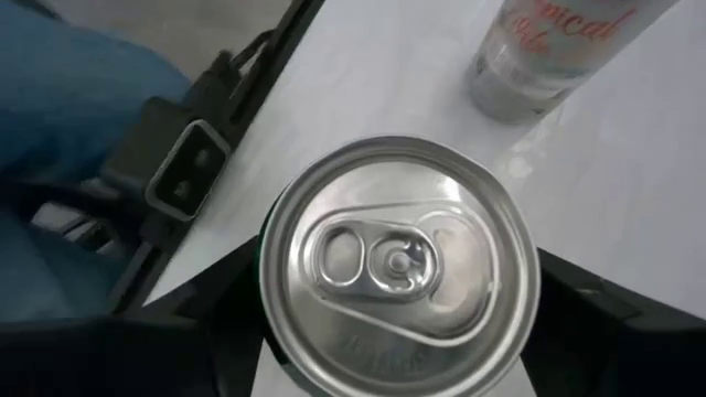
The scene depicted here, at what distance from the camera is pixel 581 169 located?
0.702ft

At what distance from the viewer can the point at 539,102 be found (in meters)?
0.18

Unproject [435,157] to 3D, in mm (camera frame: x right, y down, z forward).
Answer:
(20, -10, 87)

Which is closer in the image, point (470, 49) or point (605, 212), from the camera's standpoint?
point (605, 212)

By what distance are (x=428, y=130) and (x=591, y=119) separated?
10.4 cm

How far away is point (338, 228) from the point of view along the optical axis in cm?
8.1

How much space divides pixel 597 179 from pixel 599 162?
11mm

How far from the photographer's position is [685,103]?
0.742 feet

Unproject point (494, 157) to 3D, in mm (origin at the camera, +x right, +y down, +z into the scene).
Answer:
(85, -25, 215)

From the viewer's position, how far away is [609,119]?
22.3 cm

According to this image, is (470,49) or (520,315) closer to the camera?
(520,315)

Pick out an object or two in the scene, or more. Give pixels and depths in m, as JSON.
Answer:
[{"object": "black frame rail", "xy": [268, 77], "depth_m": 0.228}]

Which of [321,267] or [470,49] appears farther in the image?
[470,49]

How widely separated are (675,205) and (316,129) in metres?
0.22

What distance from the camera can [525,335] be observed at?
0.07 meters

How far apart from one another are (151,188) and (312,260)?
10.7 cm

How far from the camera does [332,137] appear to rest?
0.718 feet

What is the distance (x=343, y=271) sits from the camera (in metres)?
0.08
